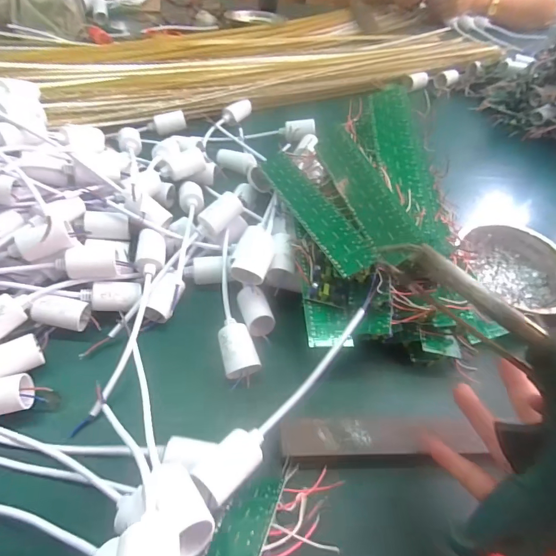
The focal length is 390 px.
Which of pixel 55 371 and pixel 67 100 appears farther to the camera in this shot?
pixel 67 100

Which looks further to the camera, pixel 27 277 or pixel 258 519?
pixel 27 277

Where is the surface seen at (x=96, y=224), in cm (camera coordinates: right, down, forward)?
(-18.5, -5.4, 39.2)

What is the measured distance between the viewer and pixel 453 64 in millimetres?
755

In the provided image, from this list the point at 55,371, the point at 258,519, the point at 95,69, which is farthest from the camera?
the point at 95,69

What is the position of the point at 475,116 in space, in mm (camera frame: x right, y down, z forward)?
(342, -280, 697)

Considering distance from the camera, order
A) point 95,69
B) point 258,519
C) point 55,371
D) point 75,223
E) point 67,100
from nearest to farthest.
point 258,519, point 55,371, point 75,223, point 67,100, point 95,69

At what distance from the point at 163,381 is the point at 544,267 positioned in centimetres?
42.9

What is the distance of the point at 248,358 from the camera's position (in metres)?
0.341

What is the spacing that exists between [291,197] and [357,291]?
0.404 feet

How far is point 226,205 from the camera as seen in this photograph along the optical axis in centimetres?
41.0

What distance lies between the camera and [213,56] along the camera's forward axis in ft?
2.308

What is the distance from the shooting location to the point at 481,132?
2.263ft

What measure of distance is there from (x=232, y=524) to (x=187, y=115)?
530 mm

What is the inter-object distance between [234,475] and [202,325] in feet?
0.568

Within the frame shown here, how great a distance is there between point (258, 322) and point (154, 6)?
2.818 ft

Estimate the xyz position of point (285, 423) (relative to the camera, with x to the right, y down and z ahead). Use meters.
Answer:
(0.006, 0.118, 0.313)

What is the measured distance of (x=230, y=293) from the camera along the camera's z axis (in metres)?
0.382

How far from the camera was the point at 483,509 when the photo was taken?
0.238 metres

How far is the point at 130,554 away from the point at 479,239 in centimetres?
45.3

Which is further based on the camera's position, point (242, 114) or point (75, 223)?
point (242, 114)

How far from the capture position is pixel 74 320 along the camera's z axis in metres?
0.343

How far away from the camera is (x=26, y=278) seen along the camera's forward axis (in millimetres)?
364
